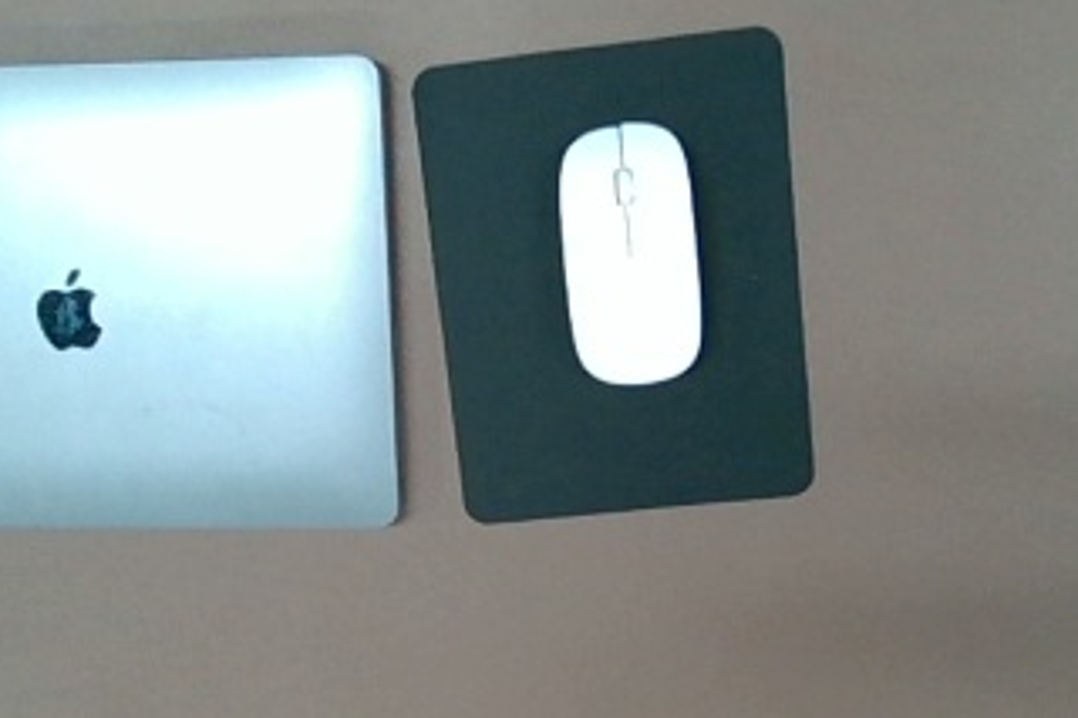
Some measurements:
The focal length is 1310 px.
Give me the width of the mouse at (631, 278), please. Give it in inches.
2 inches.
How much does the mouse at (631, 278) measure along its longest side, in inches?
5 inches.
Based on this photo, what's the distance between the mouse at (631, 278) and the silver laptop at (65, 294), in inches?
10 inches.
